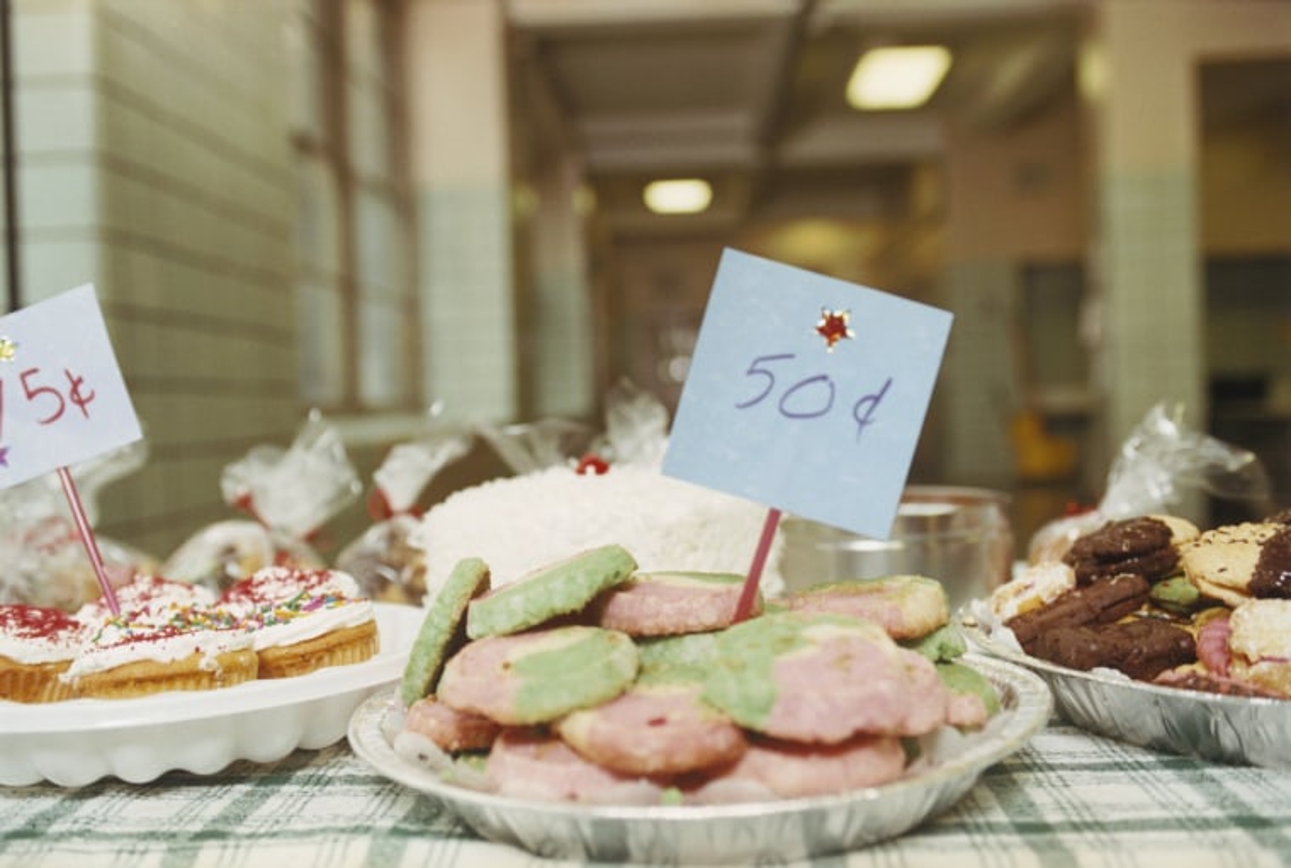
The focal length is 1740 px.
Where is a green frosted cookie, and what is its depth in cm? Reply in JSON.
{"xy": [539, 673], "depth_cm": 56.8}
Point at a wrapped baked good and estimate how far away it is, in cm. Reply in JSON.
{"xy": [1159, 479], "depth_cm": 90.7}
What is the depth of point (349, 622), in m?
0.716
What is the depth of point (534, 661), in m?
0.573
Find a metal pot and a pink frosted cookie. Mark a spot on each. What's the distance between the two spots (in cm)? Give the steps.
Metal pot: at (913, 546), depth: about 83.2 cm
Pink frosted cookie: at (823, 680), depth: about 55.3 cm
Offset in the image plane: about 7.5 cm
Depth offset = 83.2 - 55.3 = 27.9 cm
Straight-line distance = sqrt(offset in the image plane^2 + depth offset^2) = sqrt(7.5^2 + 27.9^2) = 28.9 cm
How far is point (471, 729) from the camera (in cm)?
59.6
